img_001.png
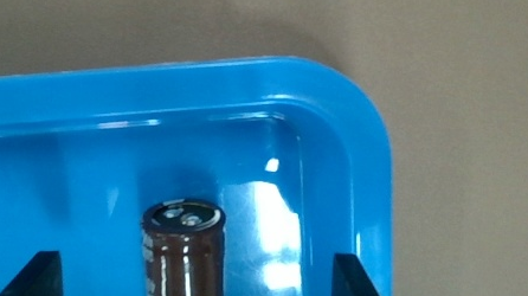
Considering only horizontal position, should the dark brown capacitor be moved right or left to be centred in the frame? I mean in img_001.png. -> right
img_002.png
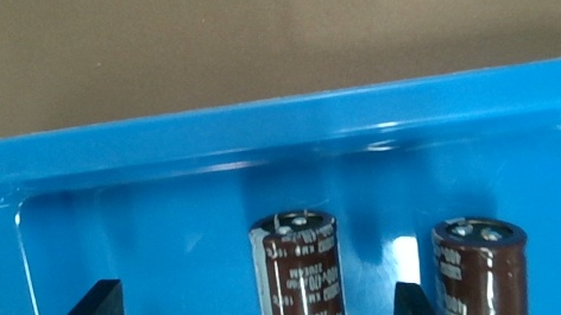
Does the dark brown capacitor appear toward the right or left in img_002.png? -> right
